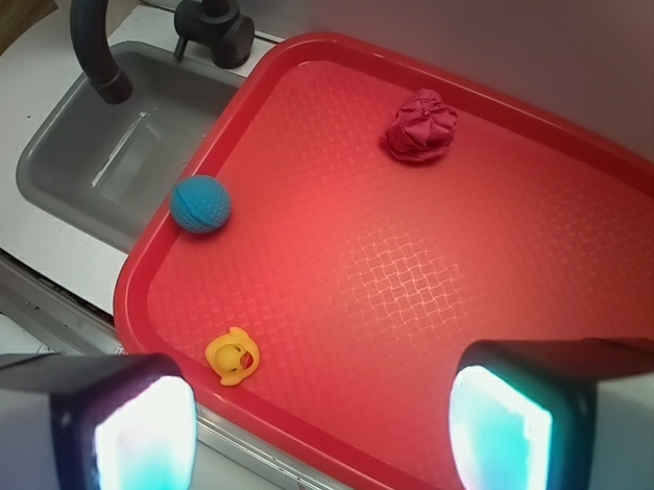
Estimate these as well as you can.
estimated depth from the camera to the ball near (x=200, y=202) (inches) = 9.0
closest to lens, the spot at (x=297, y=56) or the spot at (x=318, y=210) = spot at (x=318, y=210)
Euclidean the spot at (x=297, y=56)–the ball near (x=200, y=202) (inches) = 6.5
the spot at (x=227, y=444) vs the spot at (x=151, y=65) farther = spot at (x=151, y=65)
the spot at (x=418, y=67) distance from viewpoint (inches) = 11.3
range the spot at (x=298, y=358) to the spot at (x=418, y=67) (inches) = 9.9
